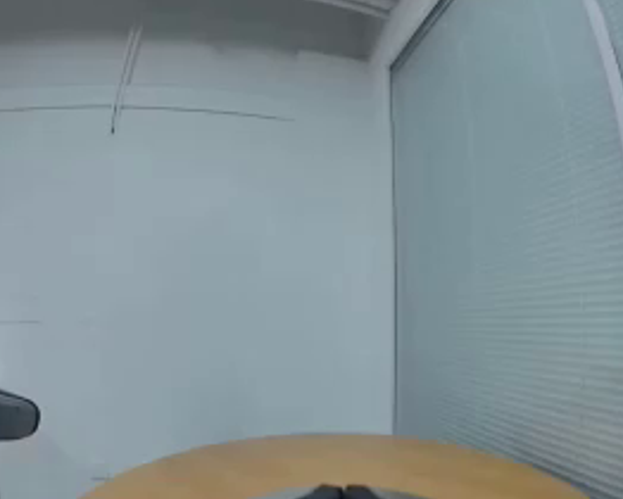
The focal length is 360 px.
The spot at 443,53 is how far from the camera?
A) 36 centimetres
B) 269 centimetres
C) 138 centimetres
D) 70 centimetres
C
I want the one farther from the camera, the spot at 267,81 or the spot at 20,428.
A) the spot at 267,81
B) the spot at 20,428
A
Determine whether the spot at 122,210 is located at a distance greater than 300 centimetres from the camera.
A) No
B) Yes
A
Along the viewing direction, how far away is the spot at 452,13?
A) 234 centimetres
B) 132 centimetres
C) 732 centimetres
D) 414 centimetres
B
